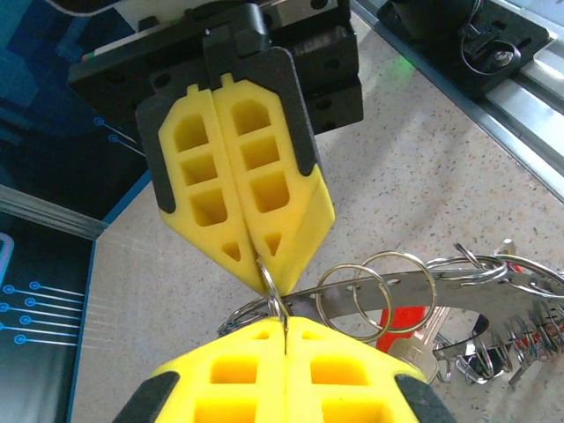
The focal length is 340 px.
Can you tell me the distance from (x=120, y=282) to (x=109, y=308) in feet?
0.16

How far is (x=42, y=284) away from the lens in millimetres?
687

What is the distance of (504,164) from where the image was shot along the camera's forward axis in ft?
0.84

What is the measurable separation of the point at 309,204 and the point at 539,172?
225 millimetres

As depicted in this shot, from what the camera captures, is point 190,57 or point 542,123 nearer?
point 190,57

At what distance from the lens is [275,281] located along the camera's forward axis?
10.0 centimetres

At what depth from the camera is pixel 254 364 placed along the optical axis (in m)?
0.07

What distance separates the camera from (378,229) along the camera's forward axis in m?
0.31

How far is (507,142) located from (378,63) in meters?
0.18

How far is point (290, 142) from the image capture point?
0.10 meters

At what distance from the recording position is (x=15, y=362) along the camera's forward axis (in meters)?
0.58

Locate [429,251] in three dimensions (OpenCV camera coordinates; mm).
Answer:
(117, 32, 270)

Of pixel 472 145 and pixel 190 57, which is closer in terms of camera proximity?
pixel 190 57

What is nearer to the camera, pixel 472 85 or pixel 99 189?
pixel 472 85

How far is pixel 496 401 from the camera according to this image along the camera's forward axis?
8.17 inches

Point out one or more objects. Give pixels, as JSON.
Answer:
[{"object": "flat grey keyring", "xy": [401, 298]}]

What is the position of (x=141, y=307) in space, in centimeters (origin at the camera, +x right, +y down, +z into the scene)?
(-22.0, 15.2, 53.4)

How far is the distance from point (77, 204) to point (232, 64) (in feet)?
2.71
